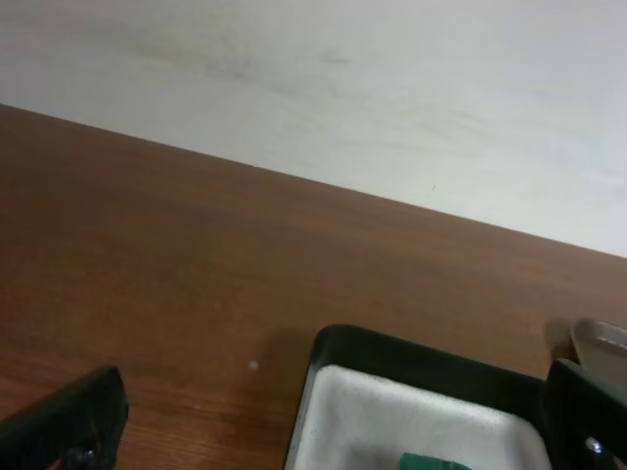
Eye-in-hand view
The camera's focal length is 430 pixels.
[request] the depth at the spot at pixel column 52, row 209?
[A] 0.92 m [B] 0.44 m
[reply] [B]
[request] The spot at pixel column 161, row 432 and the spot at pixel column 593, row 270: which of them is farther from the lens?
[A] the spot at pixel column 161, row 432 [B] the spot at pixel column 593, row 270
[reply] [B]
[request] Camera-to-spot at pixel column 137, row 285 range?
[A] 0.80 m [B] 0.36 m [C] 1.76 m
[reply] [B]
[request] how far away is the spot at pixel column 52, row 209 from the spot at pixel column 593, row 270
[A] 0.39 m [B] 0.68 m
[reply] [B]
